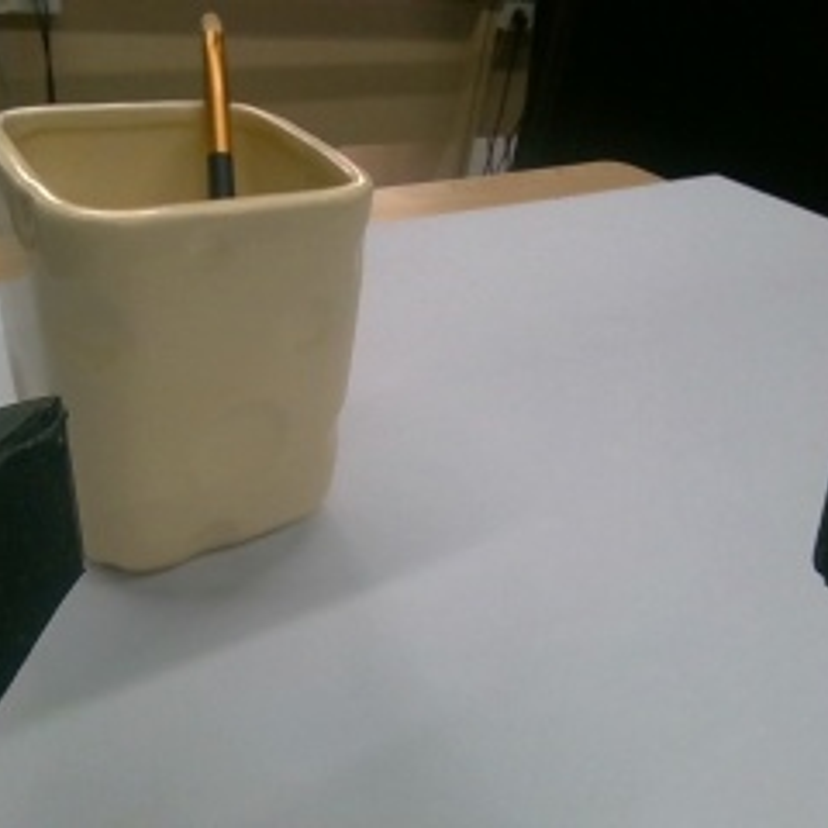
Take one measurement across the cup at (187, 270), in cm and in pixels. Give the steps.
Physical span ≈ 13.0 cm
Endpoints: (120, 105), (289, 517)
Apparent span = sqrt((289 - 120)^2 + (517 - 105)^2) = 445 px
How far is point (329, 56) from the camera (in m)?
1.667
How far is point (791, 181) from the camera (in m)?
1.077
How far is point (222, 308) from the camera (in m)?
0.174
